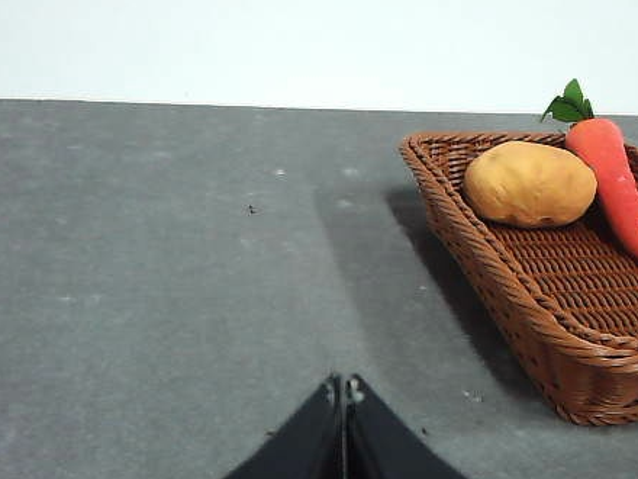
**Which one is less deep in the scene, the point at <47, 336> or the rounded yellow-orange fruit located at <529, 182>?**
The point at <47, 336>

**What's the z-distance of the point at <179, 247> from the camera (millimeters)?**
~451mm

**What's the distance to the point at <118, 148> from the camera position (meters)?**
~0.606m

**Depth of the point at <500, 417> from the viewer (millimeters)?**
~320mm

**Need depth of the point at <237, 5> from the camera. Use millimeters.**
~697mm

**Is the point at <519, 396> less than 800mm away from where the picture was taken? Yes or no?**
Yes

